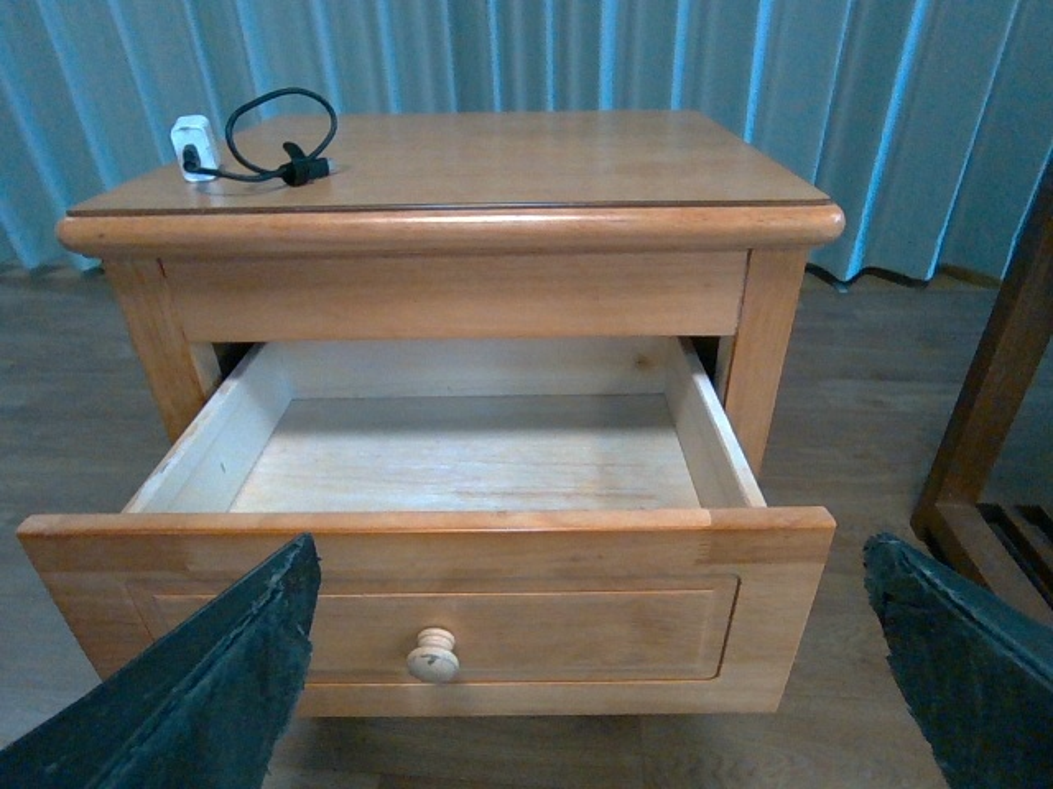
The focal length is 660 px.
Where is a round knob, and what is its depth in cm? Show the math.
Pixel: (433, 661)
Edge pixels: (432, 628), (432, 682)
Size in the image = 682 - 628 = 54 px
Real size: about 2.5 cm
Distance from the camera = focal length * real size / size in the image = 660 * 2.5 / 54 = 30.6 cm
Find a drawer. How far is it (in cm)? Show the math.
Pixel: (630, 538)
Edge pixels: (20, 533), (831, 522)
Size in the image = sqrt((831 - 20)^2 + (533 - 522)^2) = 811 px
Real size: about 36.4 cm
Distance from the camera = focal length * real size / size in the image = 660 * 36.4 / 811 = 29.6 cm
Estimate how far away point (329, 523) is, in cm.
29.3
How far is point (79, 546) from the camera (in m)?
0.295
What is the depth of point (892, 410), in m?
1.117
